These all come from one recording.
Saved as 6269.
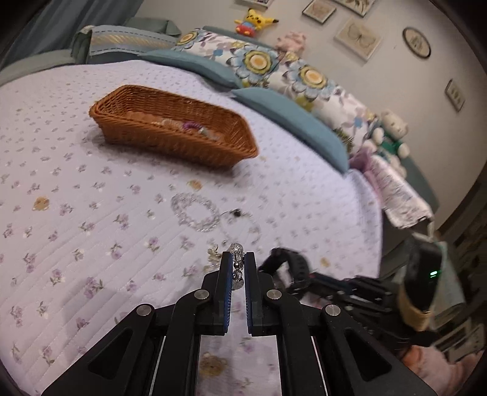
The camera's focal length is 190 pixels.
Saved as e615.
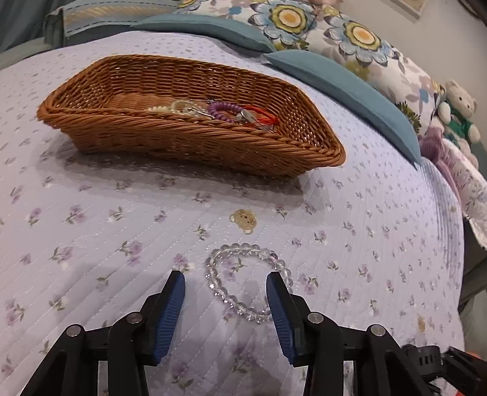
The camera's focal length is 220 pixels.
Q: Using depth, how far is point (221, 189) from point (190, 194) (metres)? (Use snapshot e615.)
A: 0.029 meters
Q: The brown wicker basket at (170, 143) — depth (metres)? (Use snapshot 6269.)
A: 0.258 meters
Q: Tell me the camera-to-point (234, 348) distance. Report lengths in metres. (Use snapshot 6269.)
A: 0.131 meters
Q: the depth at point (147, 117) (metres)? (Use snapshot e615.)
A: 0.131 meters
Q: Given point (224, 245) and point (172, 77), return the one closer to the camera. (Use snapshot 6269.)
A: point (224, 245)
